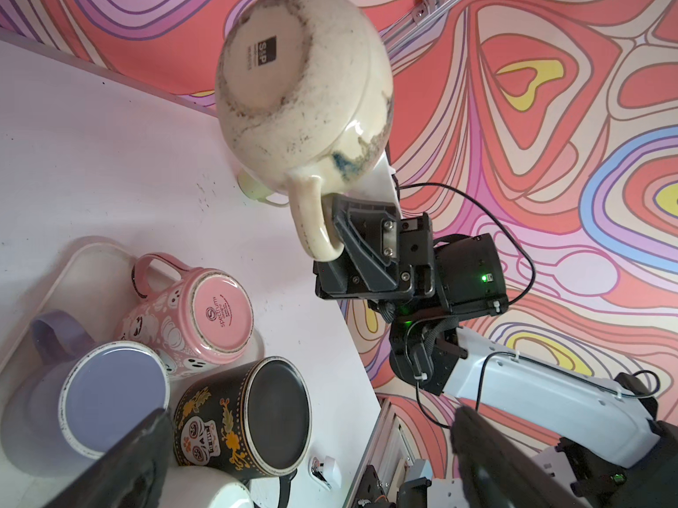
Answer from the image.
With the black mug located at (244, 419) and the tan handle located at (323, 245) compared, the object at the greater distance from the fingertips is the black mug.
Looking at the image, the black mug located at (244, 419) is positioned relative to the tan mug located at (305, 90) in this vertical direction: down.
the depth move for the tan mug located at (305, 90) to reach the black mug located at (244, 419), relative to the camera, is farther
